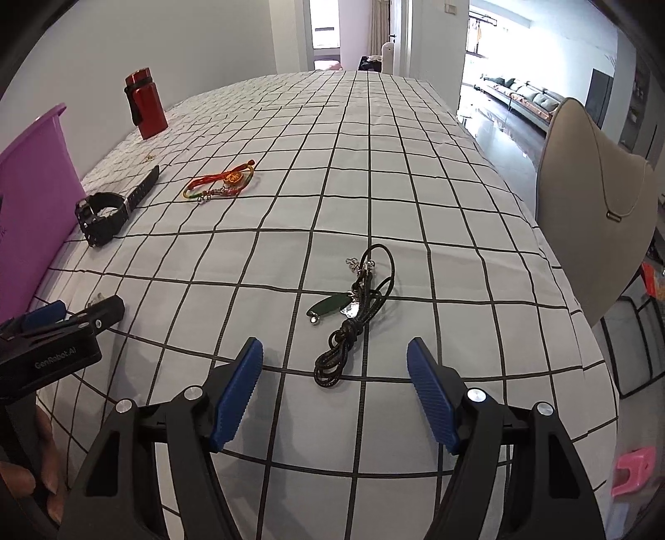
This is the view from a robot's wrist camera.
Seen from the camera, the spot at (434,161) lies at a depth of 9 in.
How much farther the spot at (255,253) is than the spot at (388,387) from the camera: 2 in.
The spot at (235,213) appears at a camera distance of 8 in.
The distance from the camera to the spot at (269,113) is 14 in.
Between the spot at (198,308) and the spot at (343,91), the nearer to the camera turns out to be the spot at (198,308).
